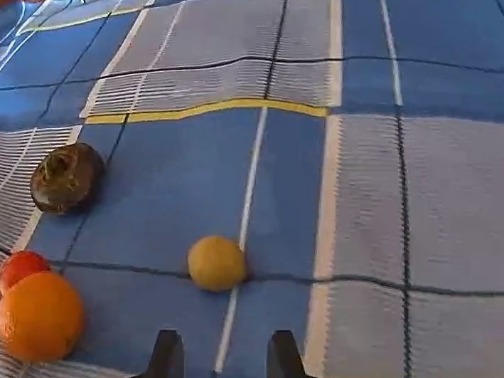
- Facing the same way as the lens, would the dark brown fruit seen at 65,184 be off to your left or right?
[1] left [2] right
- [1] left
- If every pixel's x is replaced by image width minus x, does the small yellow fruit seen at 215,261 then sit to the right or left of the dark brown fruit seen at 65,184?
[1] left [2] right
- [1] left
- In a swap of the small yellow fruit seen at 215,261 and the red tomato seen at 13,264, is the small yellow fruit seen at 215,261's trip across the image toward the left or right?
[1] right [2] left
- [2] left
